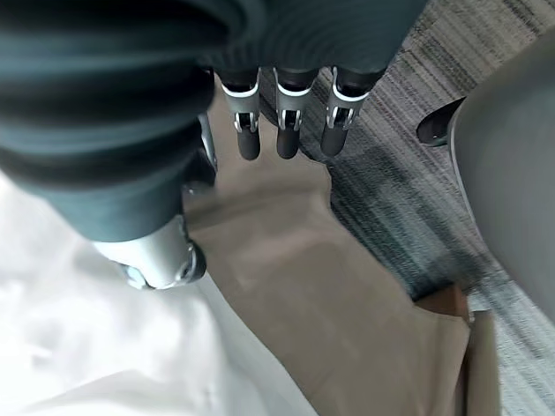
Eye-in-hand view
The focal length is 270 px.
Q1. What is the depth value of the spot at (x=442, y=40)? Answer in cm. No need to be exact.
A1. 55

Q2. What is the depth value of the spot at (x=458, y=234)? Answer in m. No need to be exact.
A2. 0.58

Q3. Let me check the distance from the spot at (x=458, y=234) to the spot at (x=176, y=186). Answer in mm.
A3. 650

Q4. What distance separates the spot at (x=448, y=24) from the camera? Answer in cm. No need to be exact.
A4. 55

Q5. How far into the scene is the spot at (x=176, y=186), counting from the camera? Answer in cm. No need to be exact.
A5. 8

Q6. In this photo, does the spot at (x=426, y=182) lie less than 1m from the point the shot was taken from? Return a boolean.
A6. true

